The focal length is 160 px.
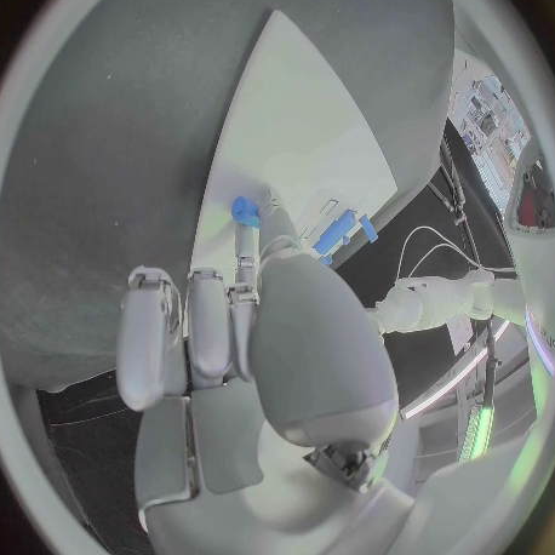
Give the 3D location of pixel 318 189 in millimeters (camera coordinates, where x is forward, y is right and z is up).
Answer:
(143, 38, 66)

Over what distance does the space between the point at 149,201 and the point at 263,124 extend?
69 millimetres

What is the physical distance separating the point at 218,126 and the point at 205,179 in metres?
0.03

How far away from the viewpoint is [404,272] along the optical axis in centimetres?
64.4

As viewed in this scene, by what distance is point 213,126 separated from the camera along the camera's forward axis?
62 mm

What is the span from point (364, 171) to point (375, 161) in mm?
17

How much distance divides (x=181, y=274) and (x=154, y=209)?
0.245 ft

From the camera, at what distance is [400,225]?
2.032 ft

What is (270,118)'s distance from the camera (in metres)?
0.07

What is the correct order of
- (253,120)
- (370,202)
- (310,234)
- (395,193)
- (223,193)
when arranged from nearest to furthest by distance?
(253,120) → (223,193) → (310,234) → (370,202) → (395,193)

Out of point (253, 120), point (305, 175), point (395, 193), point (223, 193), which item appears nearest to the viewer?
point (253, 120)

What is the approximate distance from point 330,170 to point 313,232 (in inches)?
2.61

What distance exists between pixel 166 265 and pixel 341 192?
187 mm

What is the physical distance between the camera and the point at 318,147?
0.10 meters

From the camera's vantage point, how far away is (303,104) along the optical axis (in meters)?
0.07

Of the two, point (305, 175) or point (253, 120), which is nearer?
point (253, 120)

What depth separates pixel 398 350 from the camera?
91.8 cm

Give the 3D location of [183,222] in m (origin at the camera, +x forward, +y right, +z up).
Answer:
(0.098, -0.063, 0.030)

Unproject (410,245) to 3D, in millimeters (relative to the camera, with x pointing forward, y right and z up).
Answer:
(606, 606, 115)

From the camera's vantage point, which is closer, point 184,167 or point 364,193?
point 184,167

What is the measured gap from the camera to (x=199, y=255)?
0.424 feet

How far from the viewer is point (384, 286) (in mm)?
724

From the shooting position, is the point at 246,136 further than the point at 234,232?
No
